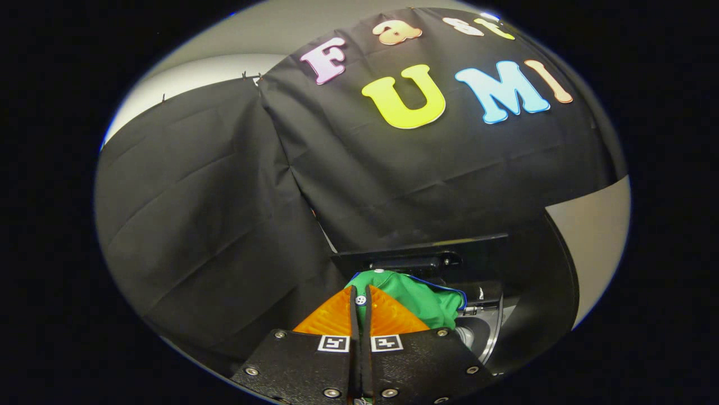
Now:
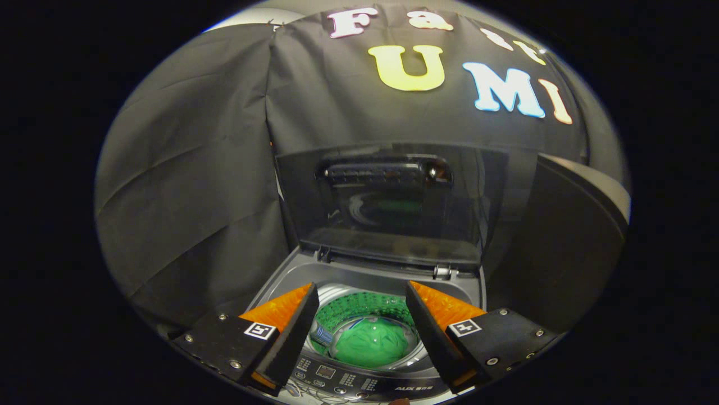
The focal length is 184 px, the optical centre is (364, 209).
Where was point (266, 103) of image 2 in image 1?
[294, 175]
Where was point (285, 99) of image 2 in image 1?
[310, 167]
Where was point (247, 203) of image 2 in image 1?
[310, 267]
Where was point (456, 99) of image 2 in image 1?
[465, 120]
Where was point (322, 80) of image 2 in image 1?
[334, 140]
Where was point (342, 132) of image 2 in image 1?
[375, 191]
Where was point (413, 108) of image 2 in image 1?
[430, 146]
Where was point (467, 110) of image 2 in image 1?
[479, 129]
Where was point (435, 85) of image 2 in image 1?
[440, 111]
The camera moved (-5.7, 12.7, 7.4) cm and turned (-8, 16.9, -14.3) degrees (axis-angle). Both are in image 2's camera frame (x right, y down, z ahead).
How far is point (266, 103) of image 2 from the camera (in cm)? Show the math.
Same point in image 1: (294, 175)
Lens distortion: too large to triangulate
Estimated depth ≈ 57.5 cm
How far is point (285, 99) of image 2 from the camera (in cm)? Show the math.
Same point in image 1: (310, 167)
Lens distortion: too large to triangulate
Estimated depth ≈ 58.5 cm
